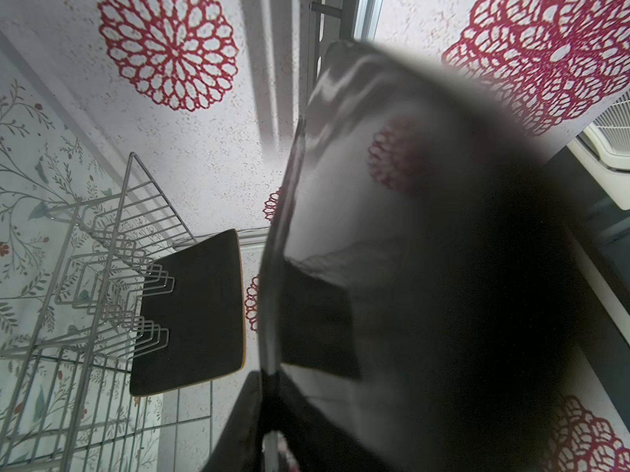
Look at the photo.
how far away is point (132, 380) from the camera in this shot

366 mm or so.

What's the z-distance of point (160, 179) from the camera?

That's 518 mm.

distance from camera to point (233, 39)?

Point (233, 39) sits about 343 mm away.

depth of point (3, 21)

261 mm from the camera.

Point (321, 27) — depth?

Point (321, 27) sits about 254 mm away.

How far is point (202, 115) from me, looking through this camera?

Somewhere near 423 mm.

